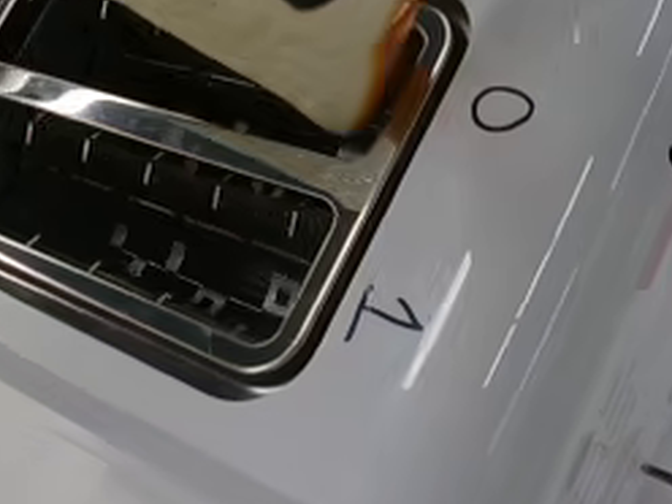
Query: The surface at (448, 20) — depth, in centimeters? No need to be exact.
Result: 20 cm, roughly.
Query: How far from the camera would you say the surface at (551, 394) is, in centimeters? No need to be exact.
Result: 16 cm from the camera.
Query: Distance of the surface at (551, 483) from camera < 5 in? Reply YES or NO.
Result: NO.
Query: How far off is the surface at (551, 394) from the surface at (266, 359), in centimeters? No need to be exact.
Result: Just about 6 cm.
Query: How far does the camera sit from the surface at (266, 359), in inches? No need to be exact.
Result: About 7 in.
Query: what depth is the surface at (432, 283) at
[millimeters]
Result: Looks like 170 mm.
